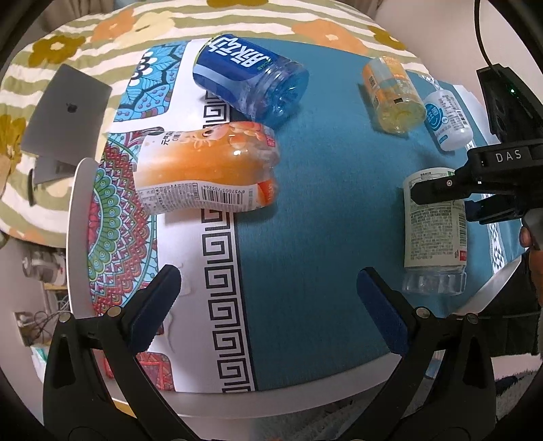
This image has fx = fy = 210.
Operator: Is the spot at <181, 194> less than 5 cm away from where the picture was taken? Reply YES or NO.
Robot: NO
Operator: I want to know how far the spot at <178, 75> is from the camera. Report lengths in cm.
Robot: It's 18.8 cm away.
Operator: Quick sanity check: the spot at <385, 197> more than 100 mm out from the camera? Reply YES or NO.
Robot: YES
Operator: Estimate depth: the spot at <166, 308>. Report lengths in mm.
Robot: About 84 mm from the camera.
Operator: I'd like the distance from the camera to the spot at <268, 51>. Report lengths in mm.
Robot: The depth is 131 mm.
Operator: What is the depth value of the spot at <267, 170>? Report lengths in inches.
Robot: That's 4.6 in.
